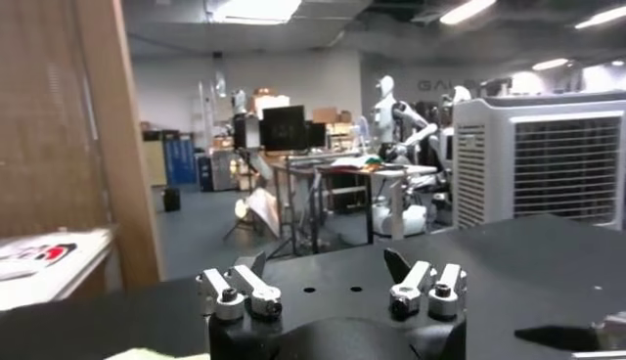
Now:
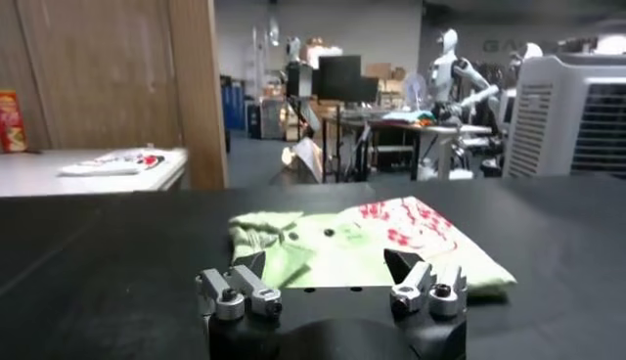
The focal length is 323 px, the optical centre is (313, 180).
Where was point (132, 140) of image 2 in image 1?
[48, 219]
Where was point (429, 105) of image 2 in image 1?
[376, 146]
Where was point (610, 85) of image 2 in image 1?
[533, 123]
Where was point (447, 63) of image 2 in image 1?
[387, 106]
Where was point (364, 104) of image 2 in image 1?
[314, 149]
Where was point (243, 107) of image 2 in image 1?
[193, 160]
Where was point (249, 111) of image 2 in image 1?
[200, 163]
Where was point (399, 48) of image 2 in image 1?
[342, 93]
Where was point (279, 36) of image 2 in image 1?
[226, 88]
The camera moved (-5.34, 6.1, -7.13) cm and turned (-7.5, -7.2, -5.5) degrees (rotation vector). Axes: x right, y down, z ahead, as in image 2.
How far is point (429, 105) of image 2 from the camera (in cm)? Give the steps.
Same point in image 1: (376, 146)
Lens distortion: small
Without the rotation = (376, 146) rotated by (7.5, 7.2, 5.5) degrees = (427, 109)
Shift in y = 109 - 105 = 4 px, too small to triangulate
Depth ≈ 299.1 cm
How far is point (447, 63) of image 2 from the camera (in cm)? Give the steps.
Same point in image 1: (387, 106)
Lens distortion: small
Without the rotation = (387, 106) rotated by (7.5, 7.2, 5.5) degrees = (445, 66)
Shift in y = 66 - 63 = 3 px, too small to triangulate
Depth ≈ 277.6 cm
